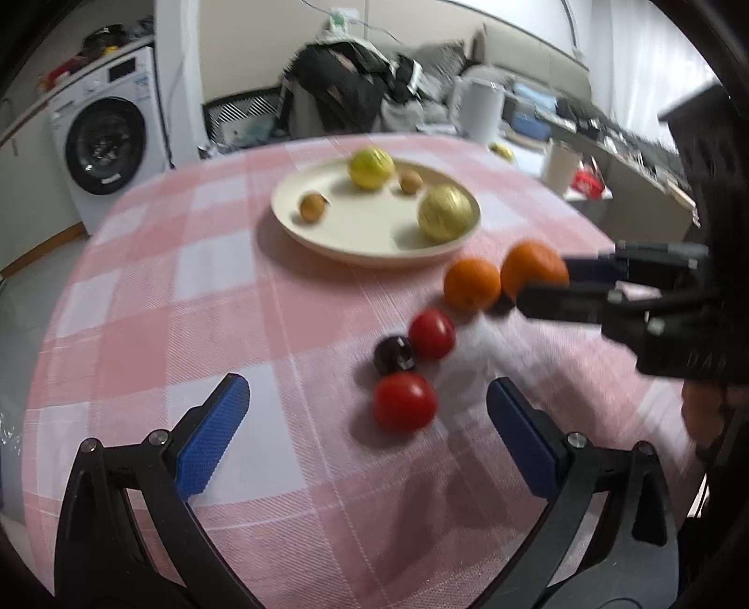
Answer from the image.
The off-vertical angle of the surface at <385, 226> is 89°.
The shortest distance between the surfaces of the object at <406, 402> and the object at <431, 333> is 25 mm.
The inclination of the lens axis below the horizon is 49°.
